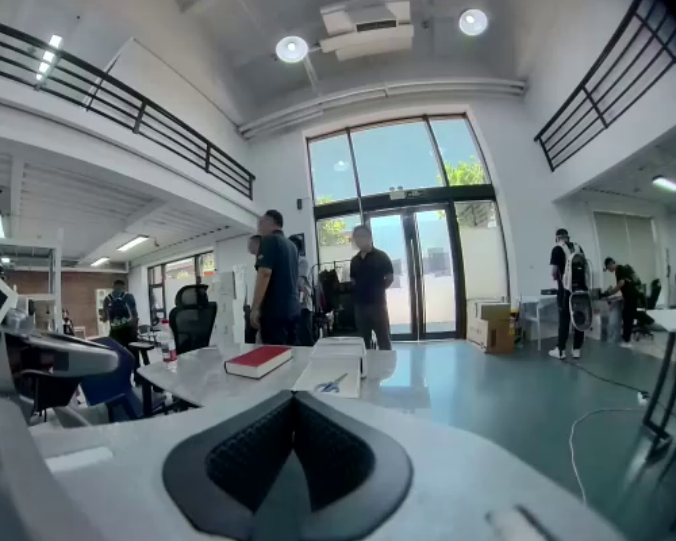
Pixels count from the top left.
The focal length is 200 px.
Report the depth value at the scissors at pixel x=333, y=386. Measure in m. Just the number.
0.552
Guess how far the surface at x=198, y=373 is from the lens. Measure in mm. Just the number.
619
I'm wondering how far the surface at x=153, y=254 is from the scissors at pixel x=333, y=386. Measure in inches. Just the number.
247.4
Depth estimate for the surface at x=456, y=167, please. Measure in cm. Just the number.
353.6
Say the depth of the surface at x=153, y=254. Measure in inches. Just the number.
168.1
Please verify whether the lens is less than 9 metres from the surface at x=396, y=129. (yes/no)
yes
